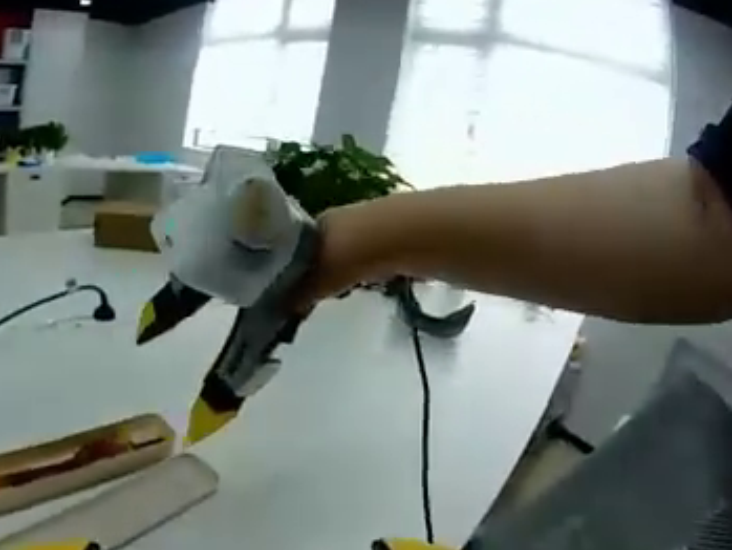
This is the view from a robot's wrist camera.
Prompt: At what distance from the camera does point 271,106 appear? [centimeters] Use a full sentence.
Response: Looking through the camera, point 271,106 is about 351.3cm away.

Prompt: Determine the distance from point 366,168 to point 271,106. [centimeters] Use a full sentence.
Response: The direct distance between point 366,168 and point 271,106 works out to 274.8cm.

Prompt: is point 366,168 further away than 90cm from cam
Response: yes

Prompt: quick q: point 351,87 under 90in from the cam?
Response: no

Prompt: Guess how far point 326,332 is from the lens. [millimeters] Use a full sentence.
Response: Point 326,332 is at a depth of 782mm.

